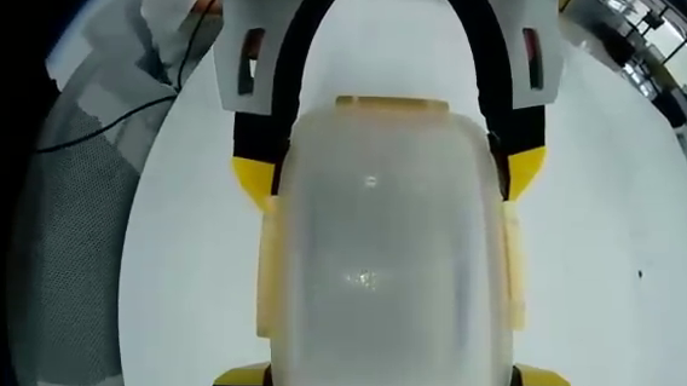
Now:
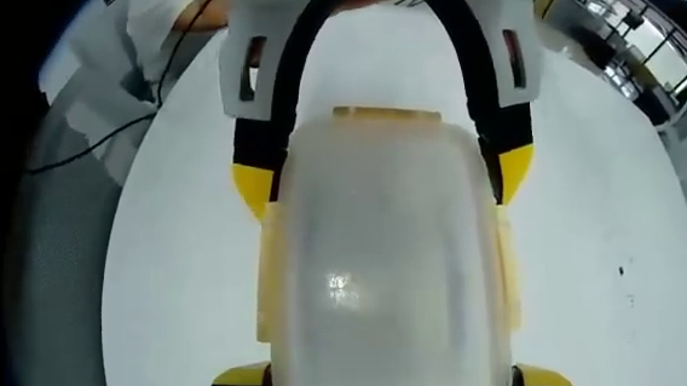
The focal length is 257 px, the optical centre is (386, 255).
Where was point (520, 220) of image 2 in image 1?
[529, 218]
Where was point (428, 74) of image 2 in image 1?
[441, 62]
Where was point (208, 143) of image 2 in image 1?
[212, 131]
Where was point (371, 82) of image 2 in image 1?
[383, 70]
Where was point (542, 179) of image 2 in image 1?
[555, 175]
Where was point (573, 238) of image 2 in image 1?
[585, 237]
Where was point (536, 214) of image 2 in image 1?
[549, 211]
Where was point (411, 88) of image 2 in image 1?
[424, 77]
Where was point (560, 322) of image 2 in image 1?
[568, 322]
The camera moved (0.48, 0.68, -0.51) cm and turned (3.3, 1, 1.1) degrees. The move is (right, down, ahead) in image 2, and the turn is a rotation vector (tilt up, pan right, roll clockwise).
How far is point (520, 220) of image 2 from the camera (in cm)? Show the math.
Same point in image 1: (529, 218)
Lens distortion: too large to triangulate
Depth ~ 20.4 cm
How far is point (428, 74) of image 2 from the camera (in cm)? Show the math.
Same point in image 1: (441, 62)
Lens distortion: too large to triangulate
Depth ~ 24.3 cm
